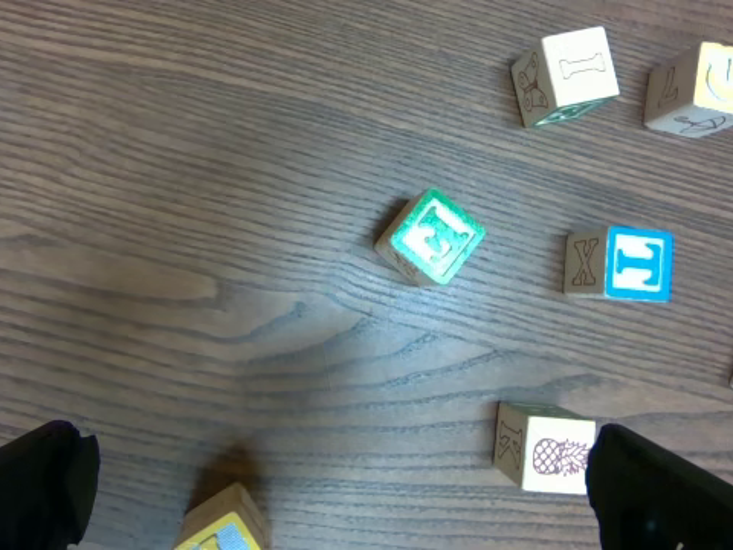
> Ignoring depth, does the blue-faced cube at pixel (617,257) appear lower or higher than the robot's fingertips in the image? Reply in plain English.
In the image, the blue-faced cube at pixel (617,257) appears higher than the robot's fingertips.
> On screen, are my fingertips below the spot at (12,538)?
No.
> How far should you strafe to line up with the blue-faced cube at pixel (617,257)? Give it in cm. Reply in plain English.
From here, 12.5 cm right.
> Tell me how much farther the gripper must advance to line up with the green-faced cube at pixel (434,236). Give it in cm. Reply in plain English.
Around 11.7 cm forward.
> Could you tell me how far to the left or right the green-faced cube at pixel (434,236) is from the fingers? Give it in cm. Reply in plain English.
Probably 4.5 cm right.
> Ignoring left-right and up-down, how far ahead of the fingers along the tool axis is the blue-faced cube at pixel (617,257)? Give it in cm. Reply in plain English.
Approx. 12.2 cm.
